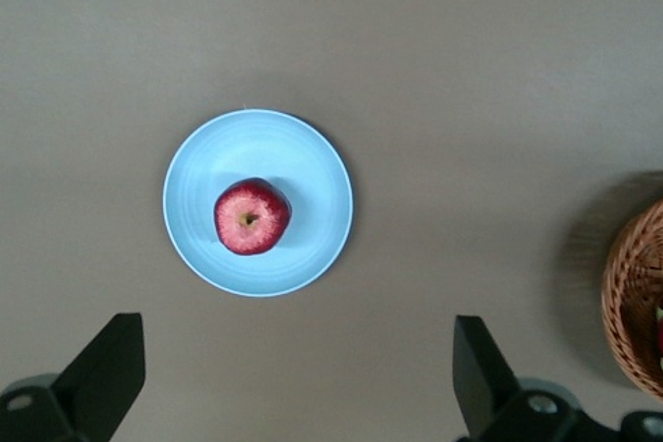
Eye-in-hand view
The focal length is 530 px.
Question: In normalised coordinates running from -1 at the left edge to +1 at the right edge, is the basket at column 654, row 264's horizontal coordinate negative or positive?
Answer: Positive

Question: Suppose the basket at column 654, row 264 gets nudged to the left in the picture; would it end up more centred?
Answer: Yes

